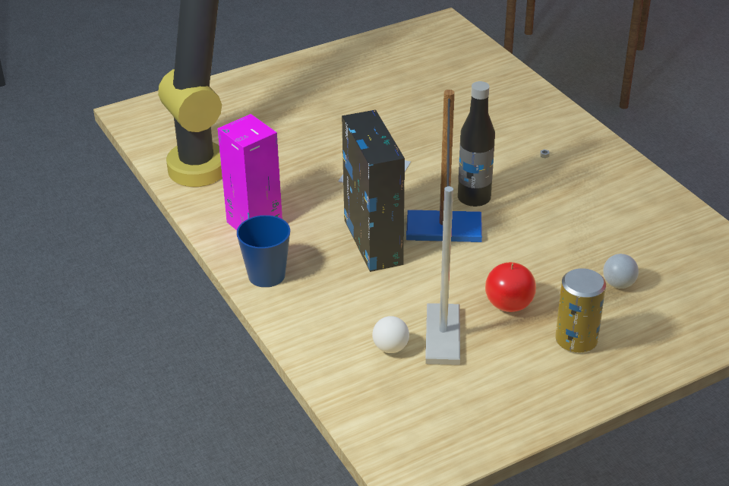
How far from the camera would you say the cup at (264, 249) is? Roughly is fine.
7 feet
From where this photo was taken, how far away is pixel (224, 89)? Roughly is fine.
8 feet
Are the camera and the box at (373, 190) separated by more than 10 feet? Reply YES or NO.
NO
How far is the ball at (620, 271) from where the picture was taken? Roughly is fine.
7 feet
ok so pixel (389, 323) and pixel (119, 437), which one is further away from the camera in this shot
pixel (119, 437)
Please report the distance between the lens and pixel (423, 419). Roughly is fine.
6 feet
